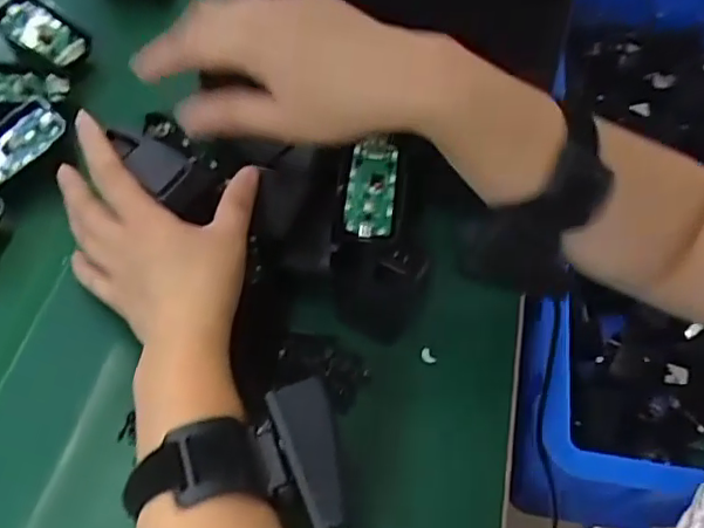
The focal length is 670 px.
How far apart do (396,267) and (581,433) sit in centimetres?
24.0

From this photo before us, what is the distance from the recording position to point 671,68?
2.362 ft

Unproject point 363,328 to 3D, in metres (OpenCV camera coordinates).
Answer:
(0.007, 0.041, 0.424)

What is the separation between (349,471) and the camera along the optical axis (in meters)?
0.374

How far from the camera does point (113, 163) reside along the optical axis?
1.215 feet

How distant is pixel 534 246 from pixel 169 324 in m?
0.192

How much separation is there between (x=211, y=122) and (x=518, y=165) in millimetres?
154

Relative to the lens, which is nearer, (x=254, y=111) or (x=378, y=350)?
(x=254, y=111)

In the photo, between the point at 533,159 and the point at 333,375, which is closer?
the point at 533,159

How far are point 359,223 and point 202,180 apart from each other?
4.11 inches

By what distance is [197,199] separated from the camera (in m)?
0.430

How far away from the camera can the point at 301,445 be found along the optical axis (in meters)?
0.309

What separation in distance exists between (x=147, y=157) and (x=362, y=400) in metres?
0.193

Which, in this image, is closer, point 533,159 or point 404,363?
point 533,159

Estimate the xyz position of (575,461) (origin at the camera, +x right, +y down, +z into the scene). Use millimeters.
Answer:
(145, 129, 431)

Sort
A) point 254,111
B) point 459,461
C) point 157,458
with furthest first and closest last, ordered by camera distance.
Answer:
point 459,461 → point 254,111 → point 157,458

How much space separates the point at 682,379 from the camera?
567 mm

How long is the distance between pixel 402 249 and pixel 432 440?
121mm

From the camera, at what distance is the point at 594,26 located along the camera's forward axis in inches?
27.44

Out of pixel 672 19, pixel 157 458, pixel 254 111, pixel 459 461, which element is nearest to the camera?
pixel 157 458

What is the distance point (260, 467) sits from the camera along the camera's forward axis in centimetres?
30.2

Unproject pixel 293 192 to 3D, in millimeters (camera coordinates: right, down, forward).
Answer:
(-37, -44, 415)

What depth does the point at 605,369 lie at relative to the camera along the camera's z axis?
562mm
